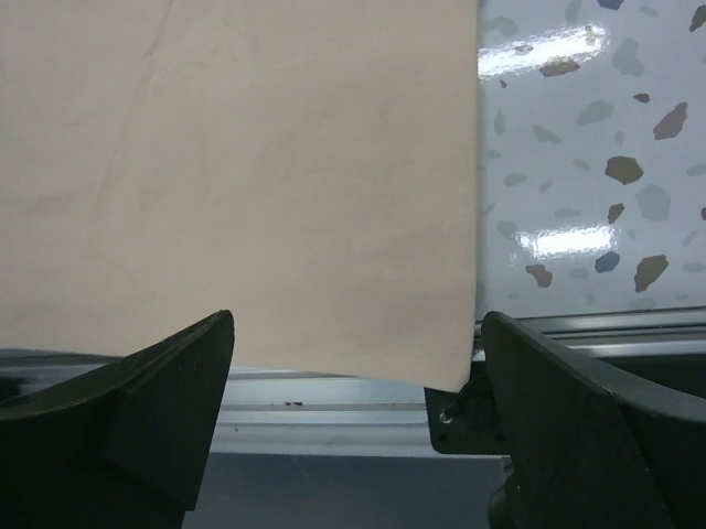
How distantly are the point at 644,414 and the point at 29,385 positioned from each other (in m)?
0.527

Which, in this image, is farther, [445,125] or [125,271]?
[125,271]

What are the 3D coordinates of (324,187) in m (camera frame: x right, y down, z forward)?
(-0.026, -0.058, 0.302)

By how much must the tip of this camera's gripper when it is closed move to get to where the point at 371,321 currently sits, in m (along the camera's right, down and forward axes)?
(0.008, 0.019, 0.169)

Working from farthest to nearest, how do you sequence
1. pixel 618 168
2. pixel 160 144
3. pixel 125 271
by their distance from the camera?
pixel 125 271 > pixel 160 144 > pixel 618 168

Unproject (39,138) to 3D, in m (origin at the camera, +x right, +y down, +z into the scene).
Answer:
(-0.263, -0.109, 0.349)

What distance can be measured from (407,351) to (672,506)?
255 mm

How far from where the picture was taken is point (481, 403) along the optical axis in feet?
1.016

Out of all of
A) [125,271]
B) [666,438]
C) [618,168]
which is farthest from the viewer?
[125,271]

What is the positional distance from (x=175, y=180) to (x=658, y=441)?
33.7 cm

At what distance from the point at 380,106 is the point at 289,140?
0.067m

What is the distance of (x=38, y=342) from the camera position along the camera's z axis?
0.408 meters

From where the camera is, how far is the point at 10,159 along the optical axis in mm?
362

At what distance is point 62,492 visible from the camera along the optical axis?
0.065 metres

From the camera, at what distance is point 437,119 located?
0.273 metres

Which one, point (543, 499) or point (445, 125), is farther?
point (445, 125)

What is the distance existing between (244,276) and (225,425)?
0.141 metres

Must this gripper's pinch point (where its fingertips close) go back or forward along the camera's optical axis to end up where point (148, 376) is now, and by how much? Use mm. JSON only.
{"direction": "back", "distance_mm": 58}

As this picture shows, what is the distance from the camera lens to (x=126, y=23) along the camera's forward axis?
1.005ft

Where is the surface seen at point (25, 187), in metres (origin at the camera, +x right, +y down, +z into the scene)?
(-0.287, -0.071, 0.365)

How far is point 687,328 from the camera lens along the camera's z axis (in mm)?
270

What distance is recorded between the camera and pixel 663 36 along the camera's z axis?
235mm

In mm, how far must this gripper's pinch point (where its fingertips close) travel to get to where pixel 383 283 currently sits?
161

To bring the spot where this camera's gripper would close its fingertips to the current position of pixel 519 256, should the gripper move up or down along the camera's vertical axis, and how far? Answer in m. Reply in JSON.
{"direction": "up", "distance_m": 0.028}

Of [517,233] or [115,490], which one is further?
[517,233]

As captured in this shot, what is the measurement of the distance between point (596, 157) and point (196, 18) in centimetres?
27.6

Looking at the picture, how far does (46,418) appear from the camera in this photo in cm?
6.2
